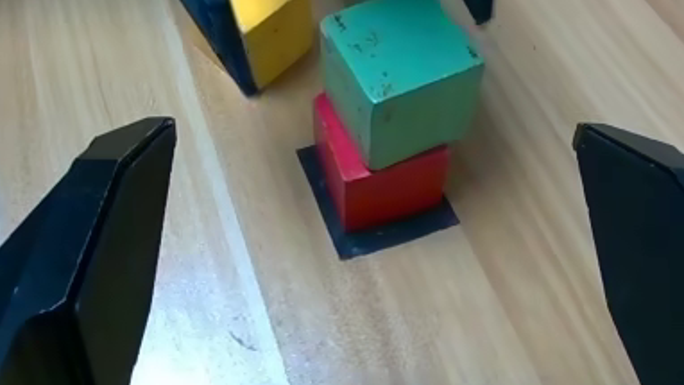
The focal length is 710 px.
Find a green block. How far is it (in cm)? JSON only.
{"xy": [403, 70], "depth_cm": 22.4}
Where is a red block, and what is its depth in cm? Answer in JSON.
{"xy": [371, 199], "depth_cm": 25.6}
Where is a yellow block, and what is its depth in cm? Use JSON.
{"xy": [273, 11], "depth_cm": 29.1}
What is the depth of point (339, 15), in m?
0.243
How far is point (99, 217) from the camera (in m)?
0.092
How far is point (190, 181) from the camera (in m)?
0.285
